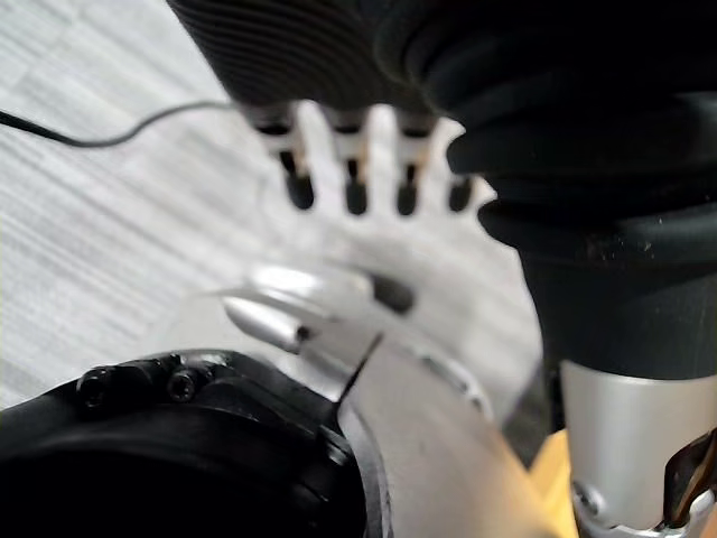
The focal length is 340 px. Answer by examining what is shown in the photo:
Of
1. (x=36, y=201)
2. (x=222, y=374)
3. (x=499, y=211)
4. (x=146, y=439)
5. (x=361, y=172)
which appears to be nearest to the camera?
(x=499, y=211)

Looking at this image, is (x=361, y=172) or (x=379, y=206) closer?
(x=361, y=172)

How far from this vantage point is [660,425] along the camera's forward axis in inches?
2.44

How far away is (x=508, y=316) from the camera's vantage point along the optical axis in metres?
0.607

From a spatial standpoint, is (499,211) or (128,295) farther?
(128,295)

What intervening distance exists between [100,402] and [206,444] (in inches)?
1.58

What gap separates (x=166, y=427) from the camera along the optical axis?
96 millimetres

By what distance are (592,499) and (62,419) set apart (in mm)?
136

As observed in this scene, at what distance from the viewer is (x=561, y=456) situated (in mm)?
430

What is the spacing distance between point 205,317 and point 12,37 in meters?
0.689

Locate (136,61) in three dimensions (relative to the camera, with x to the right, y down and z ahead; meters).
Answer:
(-0.350, -0.327, 0.517)

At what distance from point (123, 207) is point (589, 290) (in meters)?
0.612

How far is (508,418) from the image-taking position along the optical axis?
60.4 centimetres

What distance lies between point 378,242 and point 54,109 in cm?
51.7

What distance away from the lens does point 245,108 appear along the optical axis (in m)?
0.102

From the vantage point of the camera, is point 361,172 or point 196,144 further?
point 196,144

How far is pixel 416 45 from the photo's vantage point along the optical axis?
62 millimetres

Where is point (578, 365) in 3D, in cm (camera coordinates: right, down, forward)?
(4.4, 1.8, 7.0)

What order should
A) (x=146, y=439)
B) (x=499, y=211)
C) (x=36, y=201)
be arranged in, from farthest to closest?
(x=36, y=201), (x=146, y=439), (x=499, y=211)

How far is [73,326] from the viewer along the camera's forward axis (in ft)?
1.644

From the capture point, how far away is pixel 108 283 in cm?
50.7

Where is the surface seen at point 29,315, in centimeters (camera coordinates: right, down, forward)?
(-49.0, 5.6, 49.2)

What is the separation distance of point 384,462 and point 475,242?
21.81 inches
